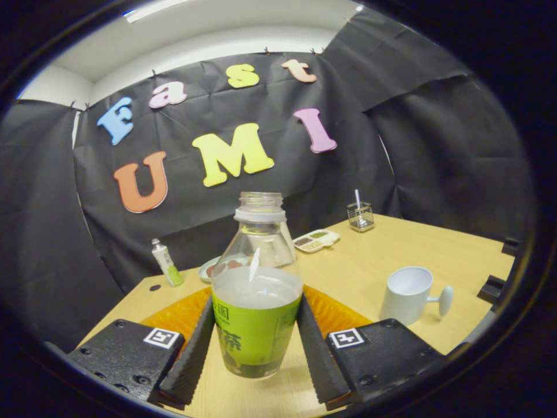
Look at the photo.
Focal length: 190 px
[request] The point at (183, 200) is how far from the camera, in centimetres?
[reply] About 78.0 cm.
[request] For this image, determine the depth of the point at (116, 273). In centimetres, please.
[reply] About 62.9 cm.
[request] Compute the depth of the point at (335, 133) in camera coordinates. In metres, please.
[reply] About 0.945 m.
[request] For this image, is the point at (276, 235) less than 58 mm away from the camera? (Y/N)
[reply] N.
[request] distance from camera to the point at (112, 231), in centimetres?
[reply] About 64.6 cm.
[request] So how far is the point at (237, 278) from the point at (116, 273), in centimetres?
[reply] About 102.0 cm.
